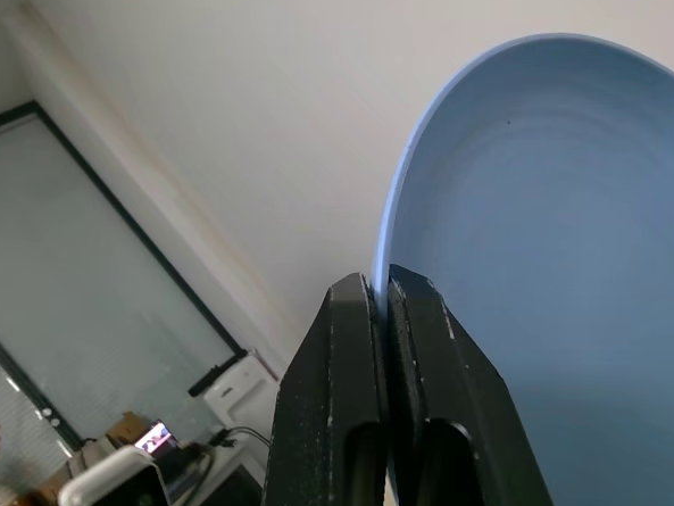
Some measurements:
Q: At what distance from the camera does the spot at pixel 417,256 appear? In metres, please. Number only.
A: 0.119
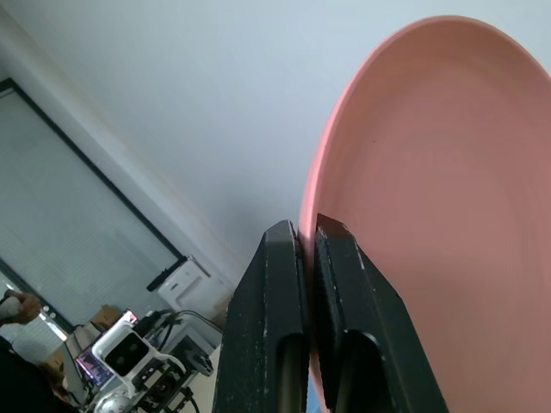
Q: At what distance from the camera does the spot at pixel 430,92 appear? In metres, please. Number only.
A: 0.139
